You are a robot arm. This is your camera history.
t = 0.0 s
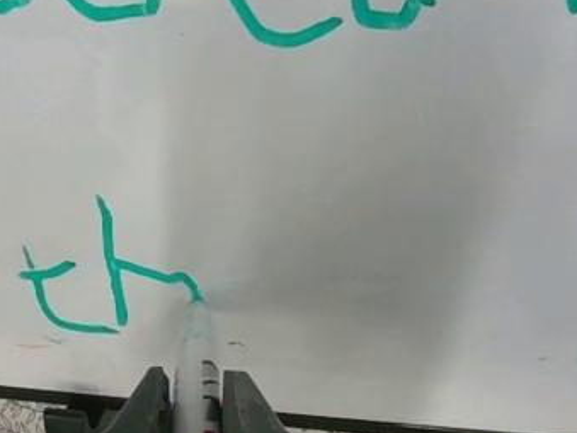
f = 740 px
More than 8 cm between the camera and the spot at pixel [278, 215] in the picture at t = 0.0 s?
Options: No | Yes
Yes
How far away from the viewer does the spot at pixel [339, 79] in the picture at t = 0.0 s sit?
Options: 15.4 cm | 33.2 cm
15.4 cm
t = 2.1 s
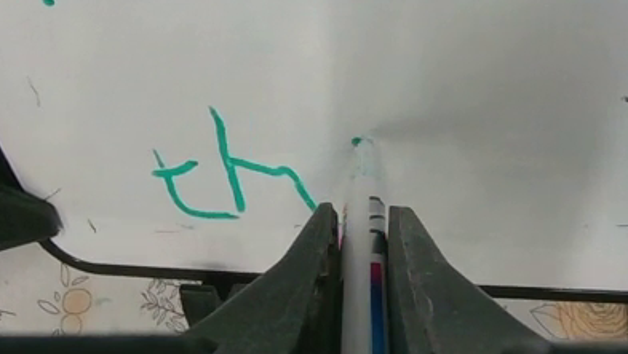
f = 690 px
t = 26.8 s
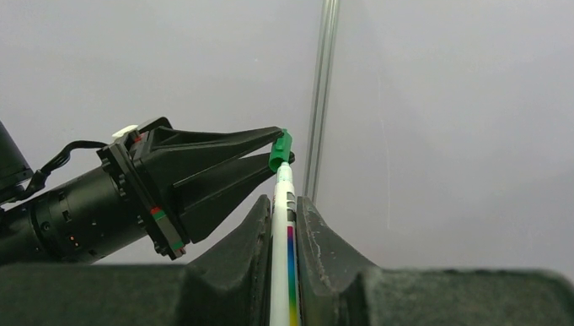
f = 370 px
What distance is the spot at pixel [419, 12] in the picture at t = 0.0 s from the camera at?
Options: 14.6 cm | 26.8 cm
14.6 cm
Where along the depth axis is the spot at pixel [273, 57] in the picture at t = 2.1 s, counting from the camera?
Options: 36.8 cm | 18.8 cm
18.8 cm
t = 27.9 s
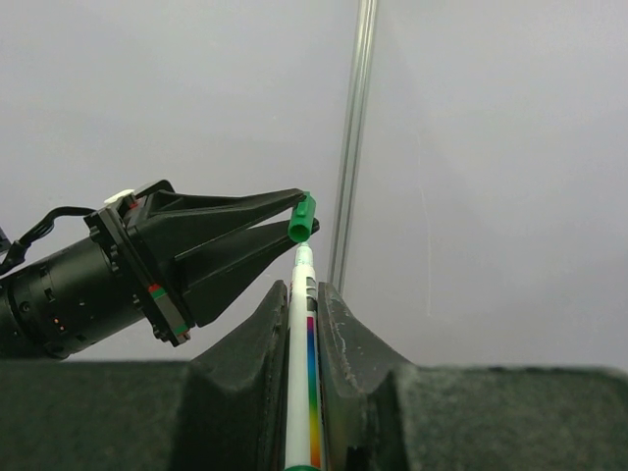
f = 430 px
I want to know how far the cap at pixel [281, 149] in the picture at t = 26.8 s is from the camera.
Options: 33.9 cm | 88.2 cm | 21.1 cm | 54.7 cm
21.1 cm
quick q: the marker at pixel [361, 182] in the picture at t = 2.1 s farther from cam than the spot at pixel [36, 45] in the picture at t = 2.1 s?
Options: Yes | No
No
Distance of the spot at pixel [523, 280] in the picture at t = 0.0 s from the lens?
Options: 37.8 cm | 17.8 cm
17.8 cm
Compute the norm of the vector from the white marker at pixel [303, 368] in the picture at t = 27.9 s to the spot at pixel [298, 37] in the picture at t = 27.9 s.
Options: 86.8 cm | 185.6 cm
86.8 cm
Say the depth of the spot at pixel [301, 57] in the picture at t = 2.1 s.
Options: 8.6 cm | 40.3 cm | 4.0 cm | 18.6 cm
18.6 cm
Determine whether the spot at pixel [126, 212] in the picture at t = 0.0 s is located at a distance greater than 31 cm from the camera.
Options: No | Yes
No
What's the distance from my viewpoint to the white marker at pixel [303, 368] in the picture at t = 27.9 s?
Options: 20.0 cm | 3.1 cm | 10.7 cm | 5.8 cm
10.7 cm
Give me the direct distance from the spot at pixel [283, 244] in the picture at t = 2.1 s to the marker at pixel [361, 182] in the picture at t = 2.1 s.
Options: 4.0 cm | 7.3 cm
7.3 cm
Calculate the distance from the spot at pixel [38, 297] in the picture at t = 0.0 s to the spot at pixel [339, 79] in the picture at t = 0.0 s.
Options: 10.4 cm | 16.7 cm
10.4 cm
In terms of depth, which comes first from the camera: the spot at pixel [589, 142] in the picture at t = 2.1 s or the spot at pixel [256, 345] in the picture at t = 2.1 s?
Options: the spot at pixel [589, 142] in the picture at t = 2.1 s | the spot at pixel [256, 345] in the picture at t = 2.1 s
the spot at pixel [256, 345] in the picture at t = 2.1 s
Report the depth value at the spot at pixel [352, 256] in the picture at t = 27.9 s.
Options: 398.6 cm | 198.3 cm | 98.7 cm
98.7 cm
